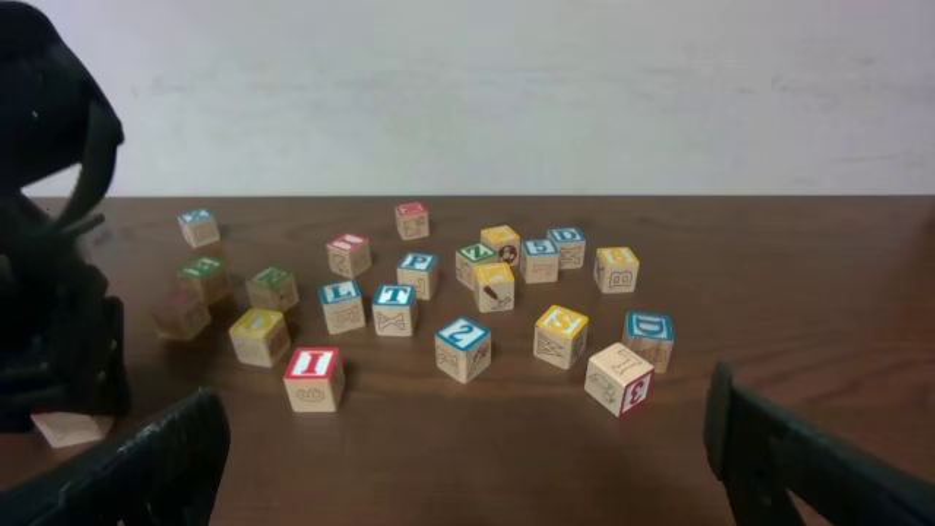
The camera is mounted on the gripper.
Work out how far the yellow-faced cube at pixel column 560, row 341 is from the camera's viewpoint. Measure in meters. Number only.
0.338
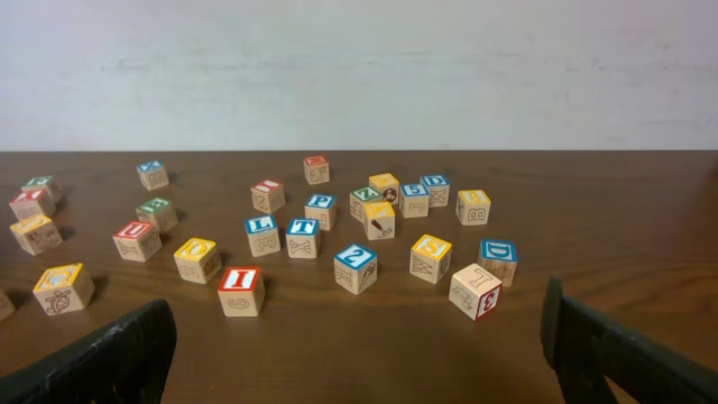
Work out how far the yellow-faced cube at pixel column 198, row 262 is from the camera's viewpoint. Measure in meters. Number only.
0.336
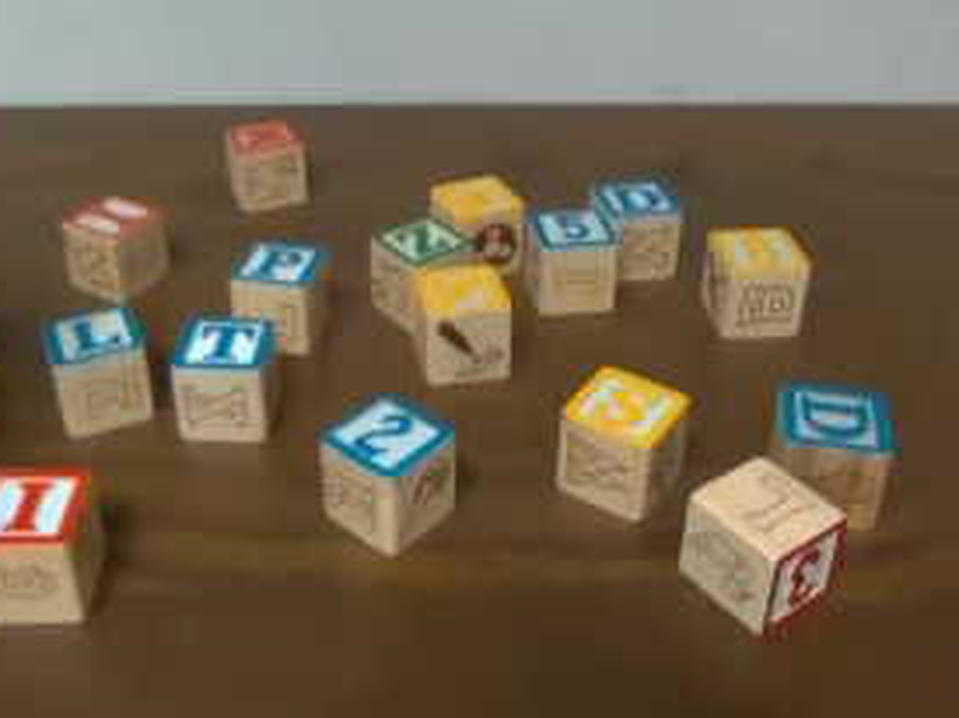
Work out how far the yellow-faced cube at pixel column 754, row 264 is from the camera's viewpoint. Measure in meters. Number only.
0.419
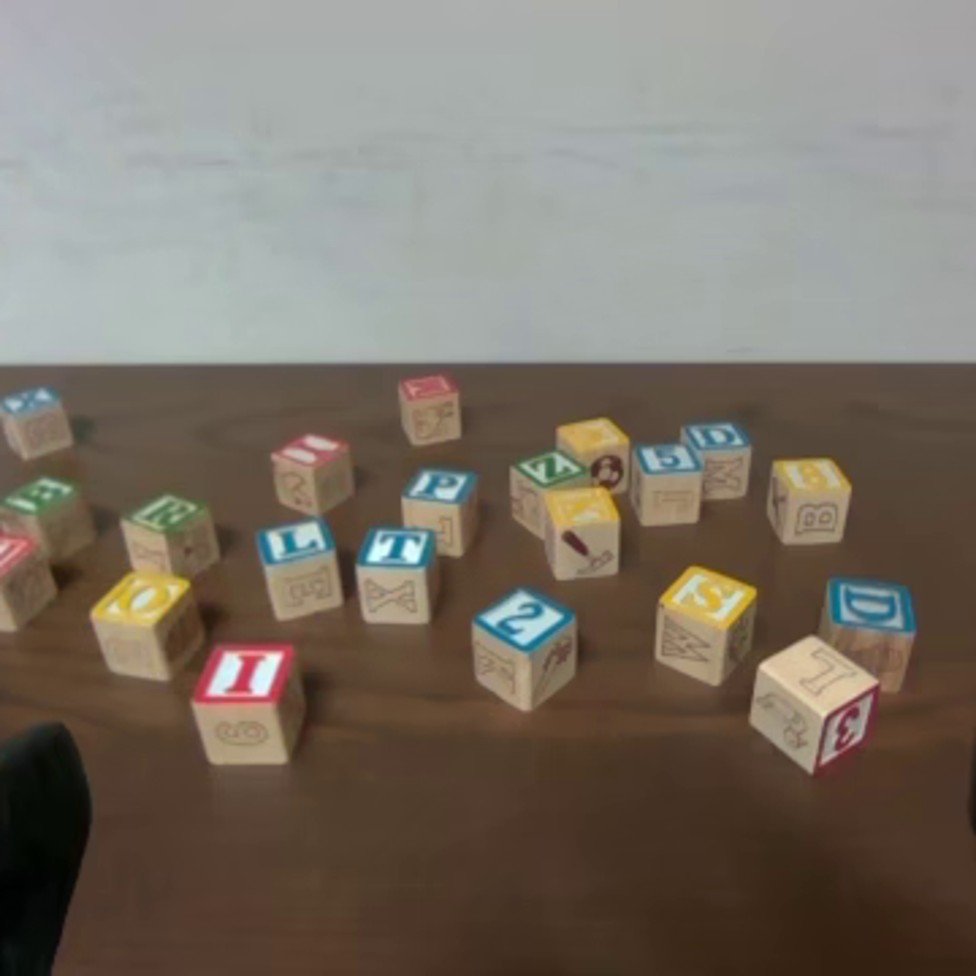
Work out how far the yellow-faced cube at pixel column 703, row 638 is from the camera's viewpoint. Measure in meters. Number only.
0.340
